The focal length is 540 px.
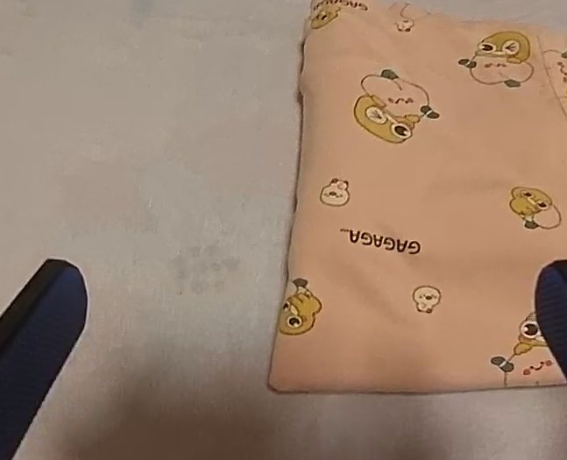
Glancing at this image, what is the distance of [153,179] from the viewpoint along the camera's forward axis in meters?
0.28

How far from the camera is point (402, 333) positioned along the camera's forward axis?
22.6 cm

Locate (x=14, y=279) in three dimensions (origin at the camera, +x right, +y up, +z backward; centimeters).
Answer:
(-13.6, -3.1, -25.0)

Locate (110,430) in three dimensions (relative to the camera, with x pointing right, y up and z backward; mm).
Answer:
(-75, -91, -218)

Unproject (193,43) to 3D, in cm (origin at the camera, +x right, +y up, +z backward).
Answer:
(-5.9, 11.8, -32.9)

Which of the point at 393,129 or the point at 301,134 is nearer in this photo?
the point at 393,129

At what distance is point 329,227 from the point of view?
23.1 centimetres

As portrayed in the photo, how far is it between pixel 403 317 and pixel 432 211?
0.05 m

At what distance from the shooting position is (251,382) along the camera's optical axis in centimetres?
23.1

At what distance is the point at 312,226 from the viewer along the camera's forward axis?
235mm

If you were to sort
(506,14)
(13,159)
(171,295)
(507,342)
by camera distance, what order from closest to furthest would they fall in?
(507,342)
(171,295)
(13,159)
(506,14)

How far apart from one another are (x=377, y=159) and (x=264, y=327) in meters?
0.09

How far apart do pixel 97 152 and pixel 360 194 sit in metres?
0.15

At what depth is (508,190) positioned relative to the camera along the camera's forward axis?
0.24m

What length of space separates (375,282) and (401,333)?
2.5 centimetres

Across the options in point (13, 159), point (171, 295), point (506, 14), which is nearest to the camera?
point (171, 295)

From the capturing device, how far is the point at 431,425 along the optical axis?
0.22 meters

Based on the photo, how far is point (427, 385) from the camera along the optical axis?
0.731 ft

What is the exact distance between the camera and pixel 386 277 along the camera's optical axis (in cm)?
23.1

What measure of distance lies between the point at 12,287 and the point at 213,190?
11.8 cm

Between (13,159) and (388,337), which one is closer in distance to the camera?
(388,337)

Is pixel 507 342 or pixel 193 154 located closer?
pixel 507 342

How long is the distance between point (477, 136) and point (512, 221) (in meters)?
0.05
